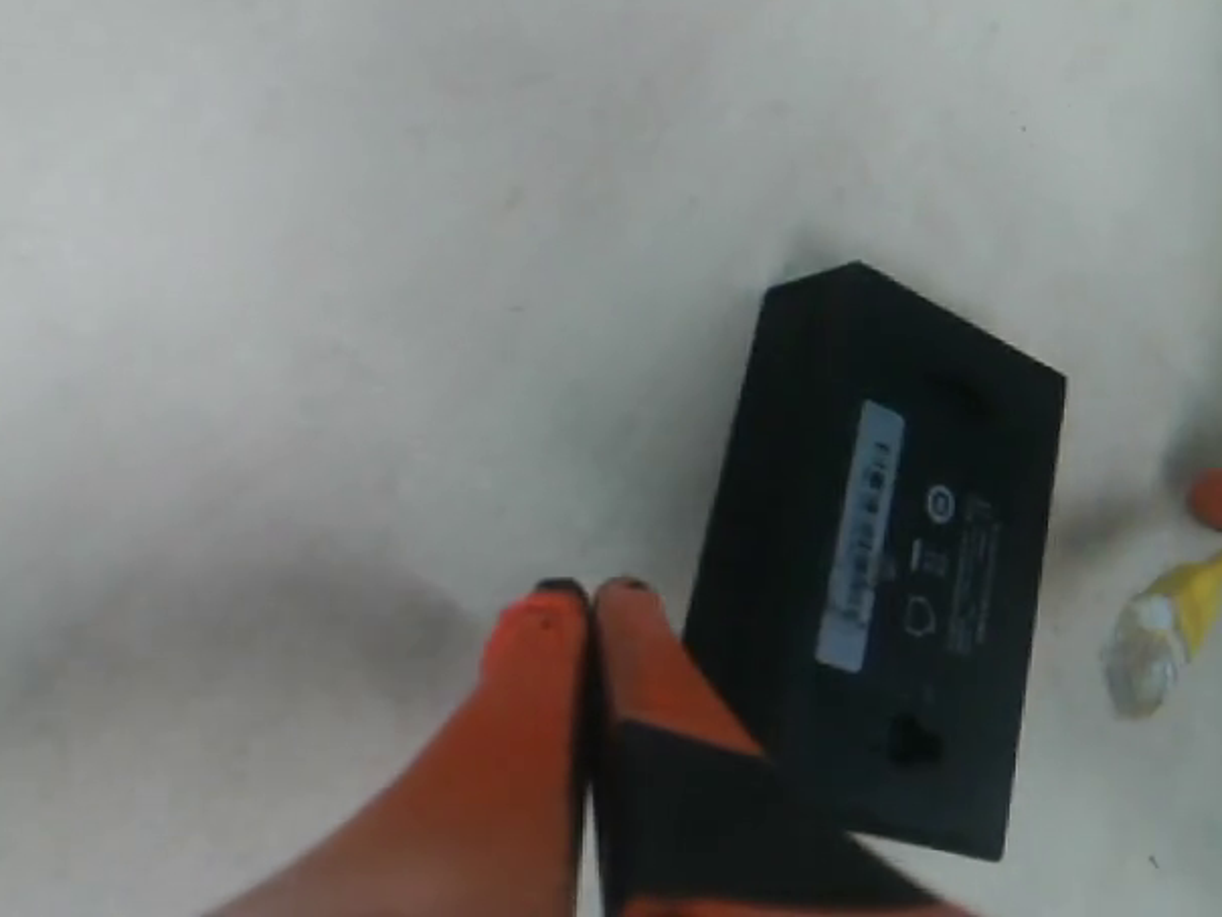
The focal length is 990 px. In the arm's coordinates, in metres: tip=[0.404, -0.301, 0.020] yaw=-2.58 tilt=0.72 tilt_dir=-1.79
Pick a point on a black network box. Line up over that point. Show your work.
Black network box: at (864, 598)
Spot straight below the gripper: (512, 632)
Offset right in the image ≈ 0.040 m
Offset up in the image ≈ 0.005 m
Image right, in the arm's axes = (cos(yaw), sin(yaw)) = (cos(-2.58), sin(-2.58)) = (-0.846, -0.533)
Image up, in the arm's axes = (-sin(yaw), cos(yaw)) = (0.533, -0.846)
Move = offset right × image right + offset up × image up = 0.040 × (-0.846, -0.533) + 0.005 × (0.533, -0.846) = (-0.031, -0.026) m
New position = tip + move = (0.404, -0.301) + (-0.031, -0.026) = (0.373, -0.327) m
Length of the move = √((-0.031)² + (-0.026)²) = 0.040 m
Lined up already (within 0.02 m)? 0.040 ≥ 0.02, so no
